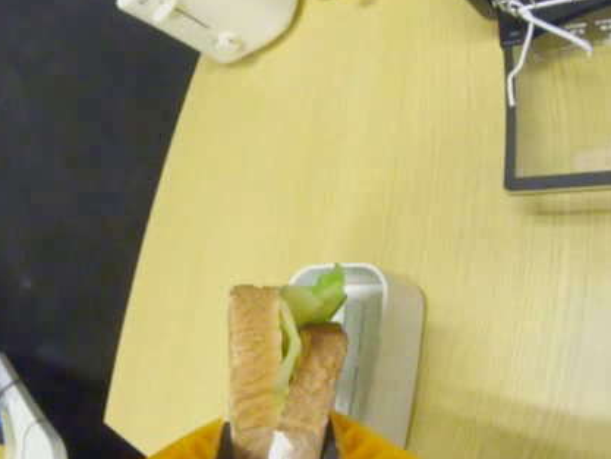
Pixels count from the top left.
Question: The surface at (308, 34) or the surface at (405, 294): which one is nearer the camera? Answer in JSON.
Answer: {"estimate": "surface at (405, 294)"}

Question: I'd like to know which is nearer the camera: the surface at (312, 384) or the surface at (422, 62). Answer in JSON.
Answer: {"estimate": "surface at (312, 384)"}

Question: Is it the case that the surface at (263, 56) lies farther from the camera than the surface at (311, 260)? Answer in JSON.
Answer: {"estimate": true}

Question: Need depth of the surface at (381, 75) from the camera. Give it in m. Answer in JSON.
Answer: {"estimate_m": 0.394}

